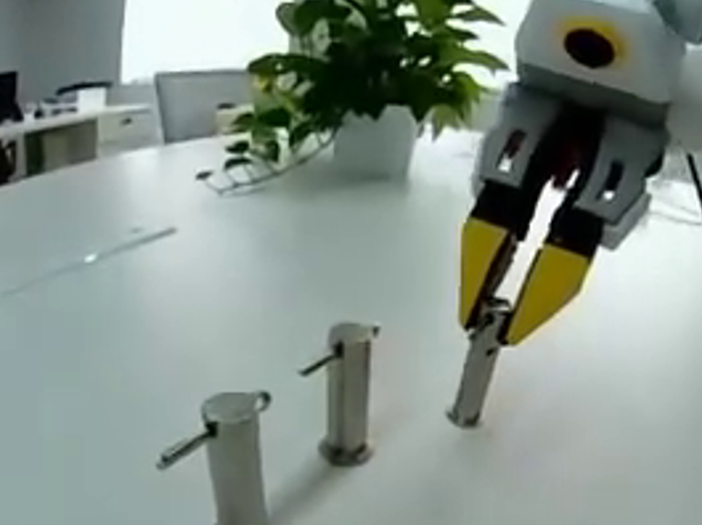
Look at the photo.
As the crow flies, the potted plant located at (372, 62) to the pins located at (239, 473) is 76.0 cm.
As the crow flies, the spot at pixel (22, 14) to the spot at pixel (70, 152) is 274.6 cm.
As the crow flies, the spot at pixel (427, 239) to the spot at pixel (602, 62) is 40.2 cm.
As the crow flies, the spot at pixel (300, 258) to the spot at pixel (441, 330) is 17.9 cm.
The spot at pixel (22, 14) sits 448.8 cm from the camera.
